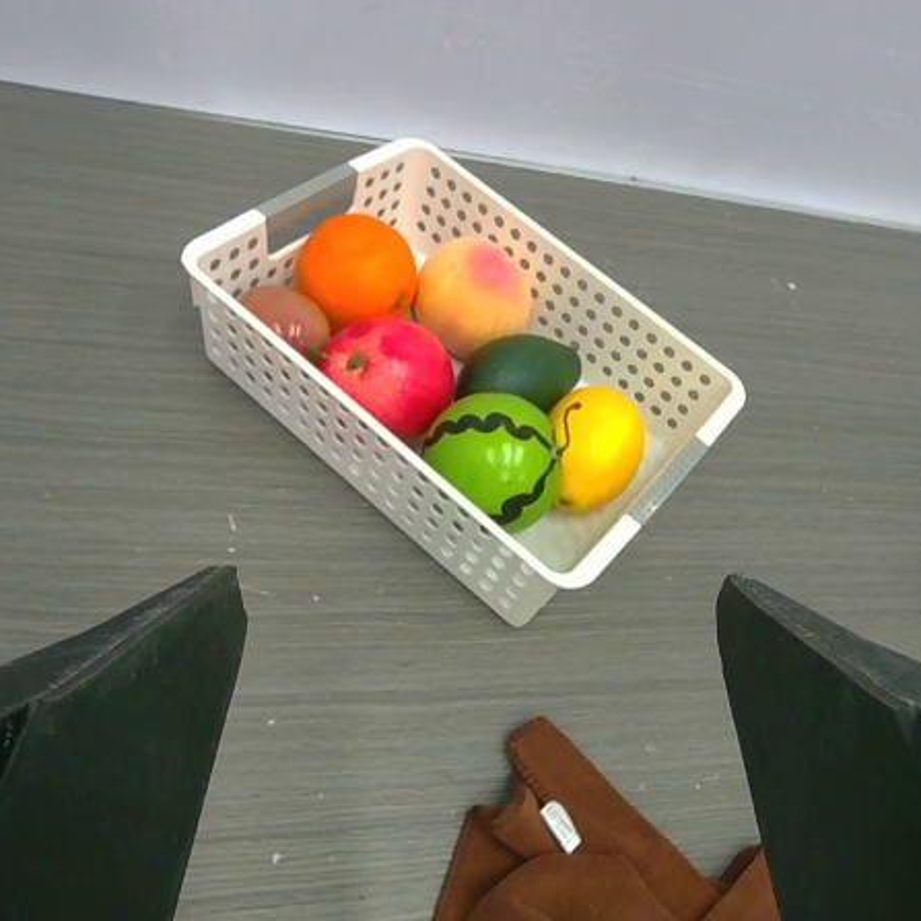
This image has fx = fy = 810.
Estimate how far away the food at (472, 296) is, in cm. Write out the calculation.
Real size ≈ 7.3 cm
Edge pixels: (431, 254), (509, 333)
Size in the image = √((509 - 431)² + (333 - 254)²) = 111 px
Distance = focal length · real size / size in the image = 810 · 7.3 / 111 = 53.3 cm
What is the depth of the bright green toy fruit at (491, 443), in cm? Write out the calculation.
Real size ≈ 7.8 cm
Edge pixels: (450, 407), (555, 499)
Size in the image = √((555 - 450)² + (499 - 407)²) = 140 px
Distance = focal length · real size / size in the image = 810 · 7.8 / 140 = 45.1 cm
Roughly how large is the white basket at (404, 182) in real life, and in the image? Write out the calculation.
Real size ≈ 29.7 cm
Edge pixels: (276, 197), (645, 520)
Size in the image = √((645 - 276)² + (520 - 197)²) = 490 px
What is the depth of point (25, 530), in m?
0.432
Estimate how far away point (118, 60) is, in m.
0.618
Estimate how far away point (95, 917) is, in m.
0.093
